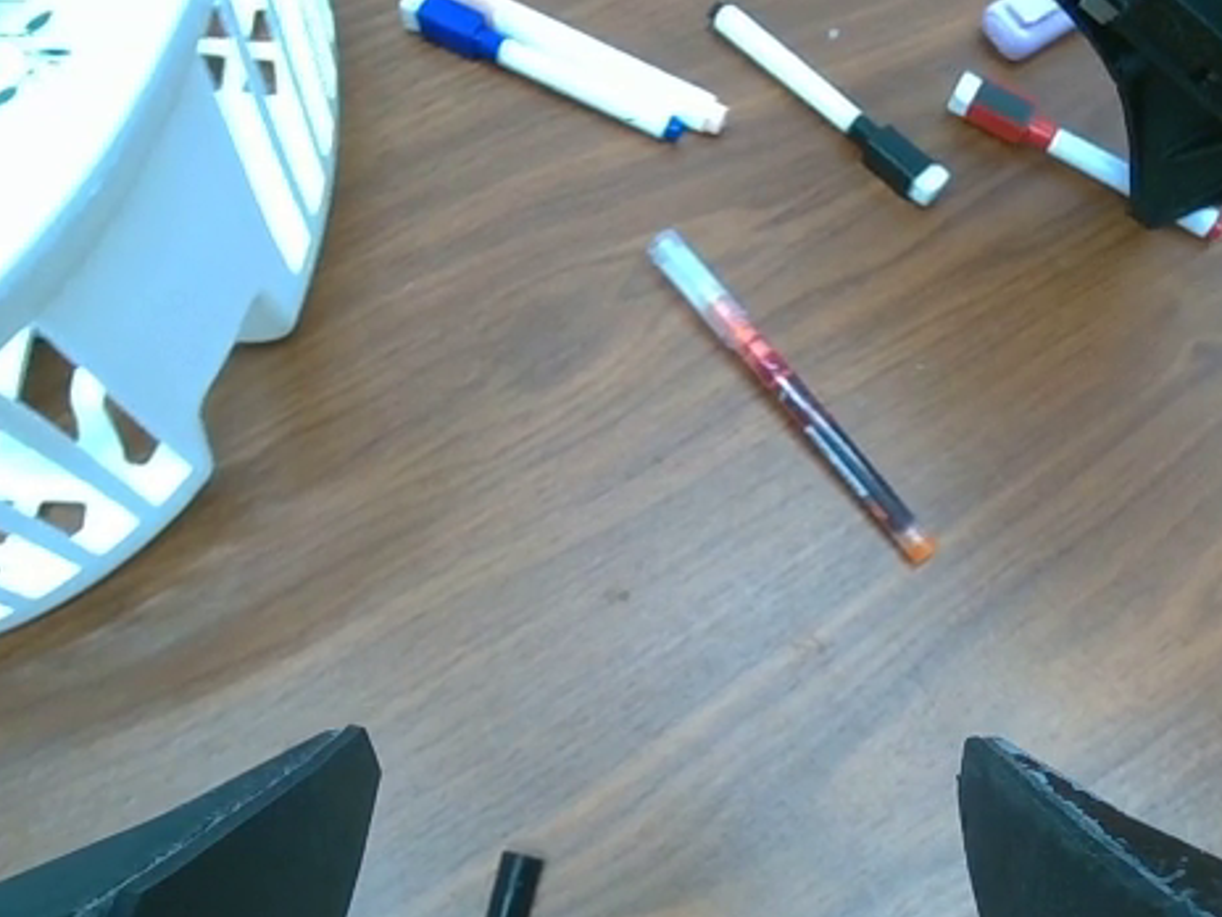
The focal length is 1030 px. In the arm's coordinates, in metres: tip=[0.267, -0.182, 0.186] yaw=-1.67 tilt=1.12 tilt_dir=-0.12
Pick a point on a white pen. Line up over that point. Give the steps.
White pen: at (449, 25)
Spot straight below the gripper: (660, 824)
Error right in the picture ~ -0.080 m
Error up in the picture ~ 0.278 m
Picture right, in the arm's axes = (cos(yaw), sin(yaw)) = (cos(-1.67), sin(-1.67)) = (-0.099, -0.995)
Picture up, in the arm's axes = (-sin(yaw), cos(yaw)) = (0.995, -0.099)
Move = error right * picture right + error up * picture up = -0.080 * (-0.099, -0.995) + 0.278 * (0.995, -0.099) = (0.285, 0.052) m
Target = tip + move = (0.267, -0.182) + (0.285, 0.052) = (0.552, -0.130) m
Distance to move = sqrt(0.285**2 + 0.052**2) = 0.290 m
Lined up before the move (within 0.02 m)? 0.290 >= 0.02, so no
